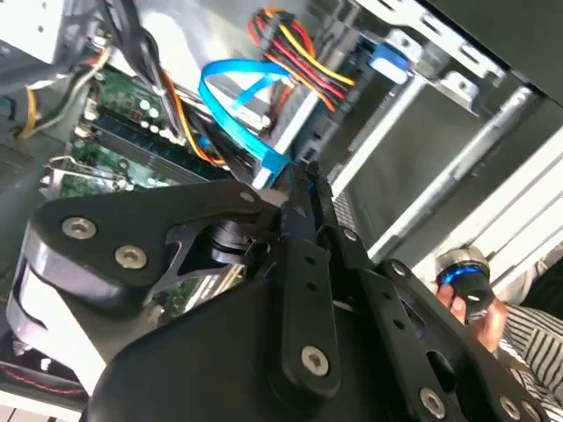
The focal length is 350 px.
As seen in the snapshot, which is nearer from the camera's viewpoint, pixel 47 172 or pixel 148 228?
pixel 148 228

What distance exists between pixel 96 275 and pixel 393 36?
152mm

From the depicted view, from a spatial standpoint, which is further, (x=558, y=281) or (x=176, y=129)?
(x=558, y=281)

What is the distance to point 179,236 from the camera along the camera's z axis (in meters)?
0.091

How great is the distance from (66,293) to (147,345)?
21mm

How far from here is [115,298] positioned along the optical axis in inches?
2.60

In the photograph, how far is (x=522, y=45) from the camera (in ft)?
0.465

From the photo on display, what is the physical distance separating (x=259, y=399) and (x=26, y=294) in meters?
0.053

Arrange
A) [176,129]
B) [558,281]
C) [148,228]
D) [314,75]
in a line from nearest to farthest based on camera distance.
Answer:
[148,228]
[314,75]
[176,129]
[558,281]

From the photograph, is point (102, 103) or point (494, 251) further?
point (494, 251)

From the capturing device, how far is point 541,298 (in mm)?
729

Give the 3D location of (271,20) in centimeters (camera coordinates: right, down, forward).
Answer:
(-0.4, -8.8, 16.1)

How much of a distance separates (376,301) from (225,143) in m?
0.213

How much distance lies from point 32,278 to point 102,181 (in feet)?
1.018

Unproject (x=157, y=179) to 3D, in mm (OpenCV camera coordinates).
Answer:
(-124, -30, 353)

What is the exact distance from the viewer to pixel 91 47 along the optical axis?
10.27 inches

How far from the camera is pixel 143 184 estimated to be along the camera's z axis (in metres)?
0.356

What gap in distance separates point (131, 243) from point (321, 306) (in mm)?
43

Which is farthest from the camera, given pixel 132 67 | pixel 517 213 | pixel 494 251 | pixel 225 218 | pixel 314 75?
pixel 494 251

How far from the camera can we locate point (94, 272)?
2.53 inches

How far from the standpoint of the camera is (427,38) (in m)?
0.146

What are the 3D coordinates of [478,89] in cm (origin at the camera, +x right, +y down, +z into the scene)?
(9.4, -5.7, 16.4)

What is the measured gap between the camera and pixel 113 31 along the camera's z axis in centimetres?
21.0
